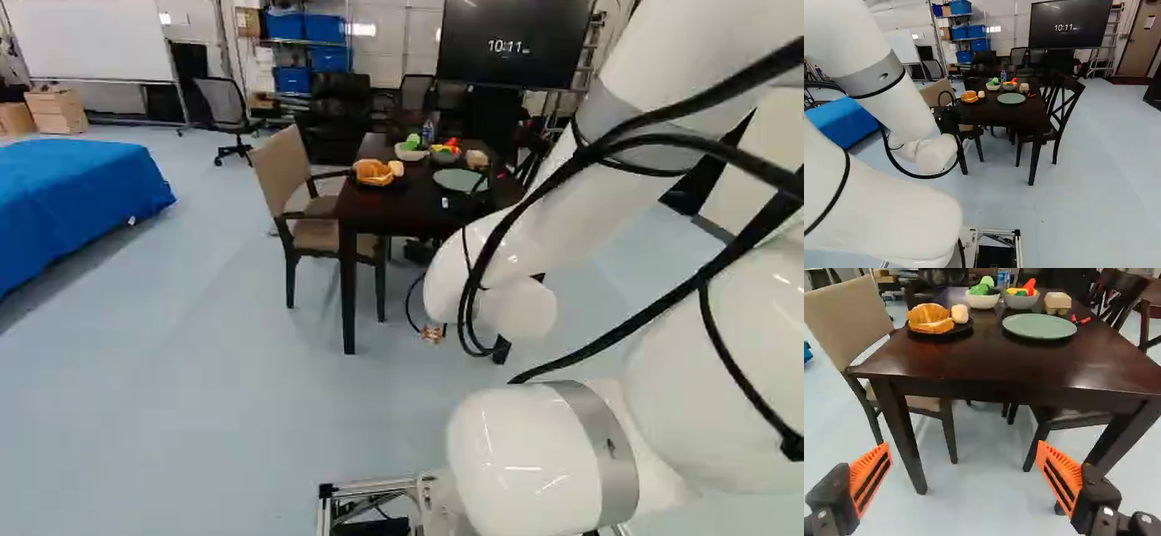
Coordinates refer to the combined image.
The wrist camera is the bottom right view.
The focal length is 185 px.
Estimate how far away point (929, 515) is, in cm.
84.6
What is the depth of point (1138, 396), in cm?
39.2
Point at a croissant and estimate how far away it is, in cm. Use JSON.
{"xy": [928, 313], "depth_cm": 59.2}
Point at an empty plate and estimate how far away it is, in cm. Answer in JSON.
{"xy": [1040, 326], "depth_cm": 67.5}
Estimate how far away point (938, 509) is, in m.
0.865
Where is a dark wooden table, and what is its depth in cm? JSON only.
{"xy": [1019, 368], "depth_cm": 46.8}
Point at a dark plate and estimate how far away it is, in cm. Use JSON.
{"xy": [963, 329], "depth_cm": 63.4}
